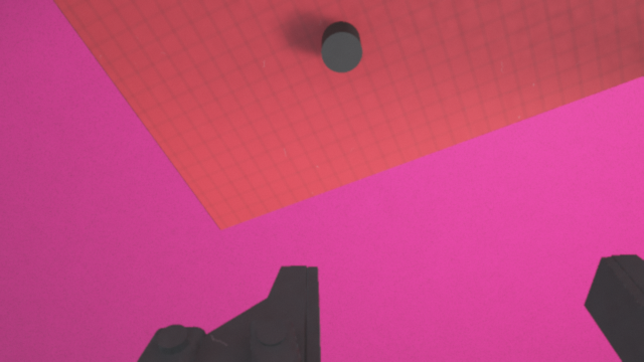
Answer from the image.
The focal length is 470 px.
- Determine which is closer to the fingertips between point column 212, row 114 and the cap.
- The cap.
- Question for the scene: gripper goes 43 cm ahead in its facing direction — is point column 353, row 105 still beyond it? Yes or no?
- No.
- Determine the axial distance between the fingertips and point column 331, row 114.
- 29.5 cm.
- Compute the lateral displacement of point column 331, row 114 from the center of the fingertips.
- Left 1.2 cm.
